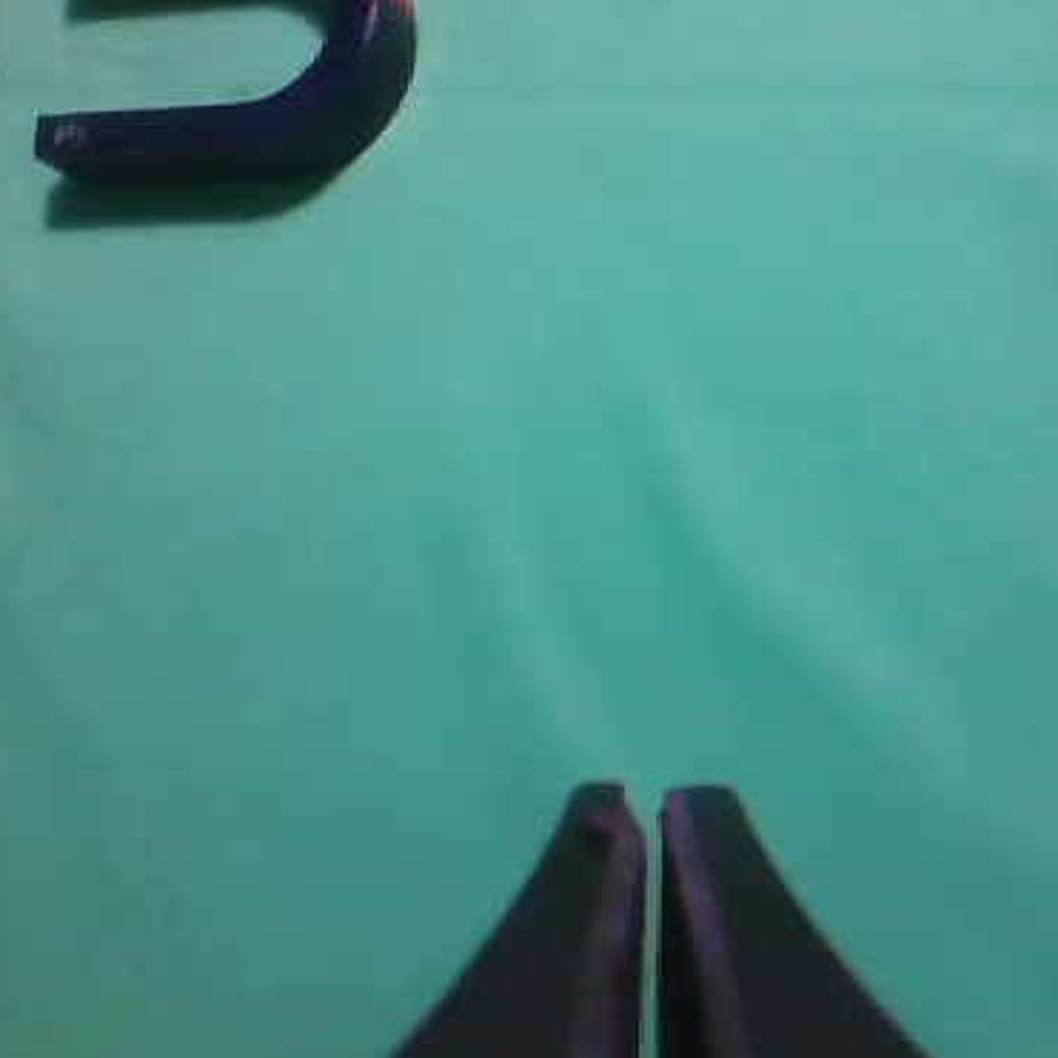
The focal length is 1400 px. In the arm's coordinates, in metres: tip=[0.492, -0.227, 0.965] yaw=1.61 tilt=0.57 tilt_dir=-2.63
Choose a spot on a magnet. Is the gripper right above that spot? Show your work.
Magnet: pixel (369, 58)
Going straight down, the gripper lands at: (858, 655)
Gap right in the image ~ -0.102 m
Gap up in the image ~ 0.129 m
Image right, in the arm's axes = (cos(yaw), sin(yaw)) = (cos(1.61), sin(1.61)) = (-0.039, 0.999)
Image up, in the arm's axes = (-sin(yaw), cos(yaw)) = (-0.999, -0.039)
Move = gap right * image right + gap up * image up = -0.102 * (-0.039, 0.999) + 0.129 * (-0.999, -0.039) = (-0.125, -0.107) m
Goal = tip + move = (0.492, -0.227) + (-0.125, -0.107) = (0.367, -0.334) m
Distance to move = sqrt((-0.125)**2 + (-0.107)**2) = 0.165 m
Lined up (within 0.02 m)? 0.165 >= 0.02, so no
